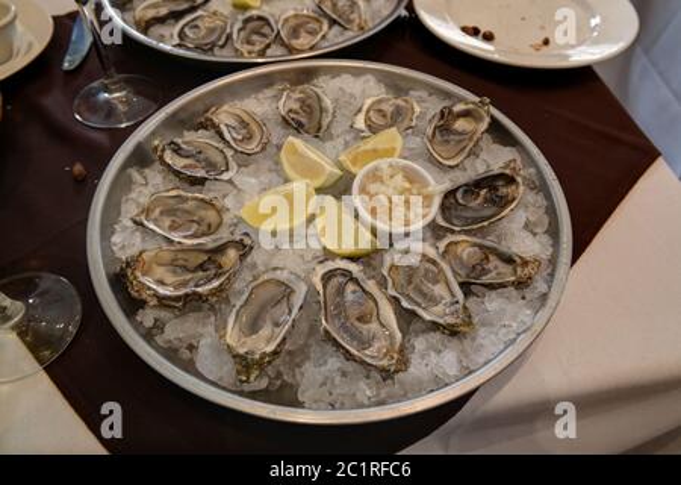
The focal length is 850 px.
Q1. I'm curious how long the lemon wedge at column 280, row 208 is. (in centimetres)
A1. Around 5.9 centimeters, longest side.

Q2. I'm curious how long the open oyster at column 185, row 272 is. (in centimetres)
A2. Around 9.4 centimeters, longest side.

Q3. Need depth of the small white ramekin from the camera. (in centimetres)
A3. Maybe 70.7 centimeters.

